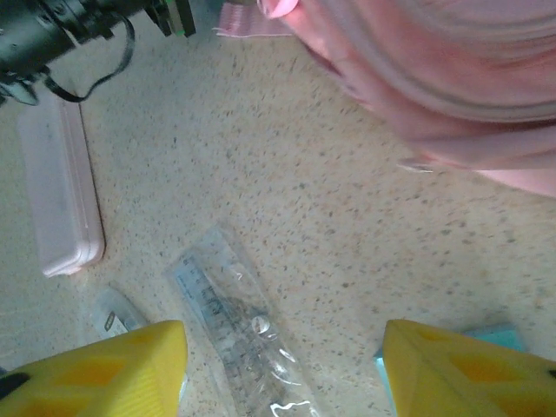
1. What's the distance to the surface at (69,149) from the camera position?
about 0.357 m
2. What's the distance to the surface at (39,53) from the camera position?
about 0.192 m
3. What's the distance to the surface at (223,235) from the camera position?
about 0.279 m
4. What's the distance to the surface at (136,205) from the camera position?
about 0.334 m
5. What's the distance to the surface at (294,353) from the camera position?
about 0.245 m
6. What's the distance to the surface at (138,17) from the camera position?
about 0.337 m
